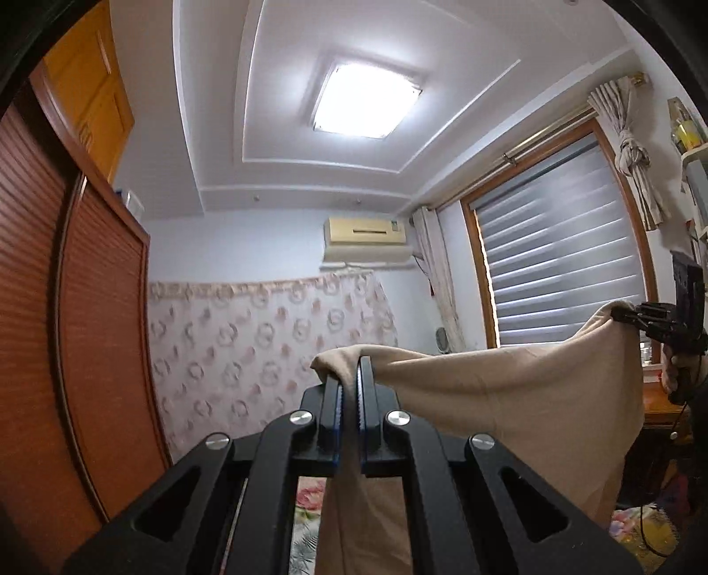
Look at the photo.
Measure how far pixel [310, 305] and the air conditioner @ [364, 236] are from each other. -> Looks like 789 mm.
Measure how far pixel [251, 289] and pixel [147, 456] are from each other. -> Looks like 1581 mm.
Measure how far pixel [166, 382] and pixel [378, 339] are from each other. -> Looks like 1898 mm.
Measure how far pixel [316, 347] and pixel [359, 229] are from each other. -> Looks like 1117 mm.
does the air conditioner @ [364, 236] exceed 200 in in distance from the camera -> No.
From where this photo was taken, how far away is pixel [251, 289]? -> That's 2147 mm.
